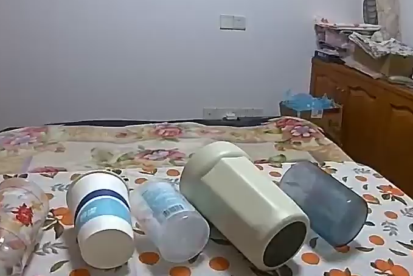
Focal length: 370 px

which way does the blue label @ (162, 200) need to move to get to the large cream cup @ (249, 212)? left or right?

right

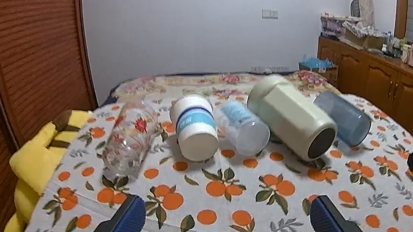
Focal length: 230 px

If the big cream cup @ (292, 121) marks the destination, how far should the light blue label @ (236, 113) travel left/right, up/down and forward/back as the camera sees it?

right: 7.6 cm, then down: 1.3 cm, then back: 2.4 cm

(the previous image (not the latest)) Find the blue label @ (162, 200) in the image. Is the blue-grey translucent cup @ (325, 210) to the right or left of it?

right

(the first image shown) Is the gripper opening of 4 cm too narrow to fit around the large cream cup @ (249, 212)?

yes

